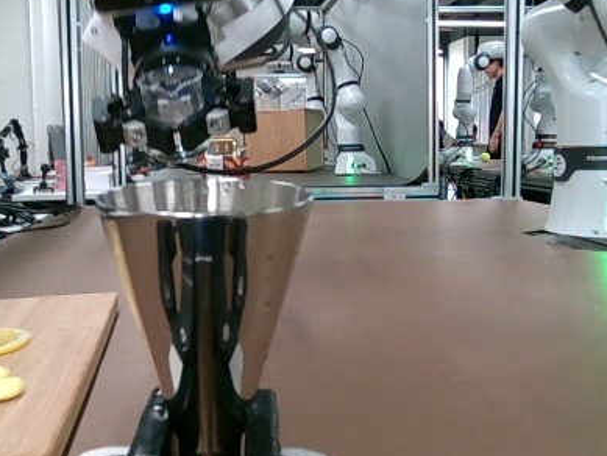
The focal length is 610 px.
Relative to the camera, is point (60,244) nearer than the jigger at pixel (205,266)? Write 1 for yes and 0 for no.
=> 0
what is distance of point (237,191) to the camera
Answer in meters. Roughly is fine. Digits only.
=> 0.15
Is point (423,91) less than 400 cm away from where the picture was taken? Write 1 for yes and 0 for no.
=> 1
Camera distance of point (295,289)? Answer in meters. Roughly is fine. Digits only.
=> 0.69
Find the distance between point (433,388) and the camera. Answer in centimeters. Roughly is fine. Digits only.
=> 42
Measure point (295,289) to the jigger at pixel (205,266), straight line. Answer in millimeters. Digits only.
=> 581
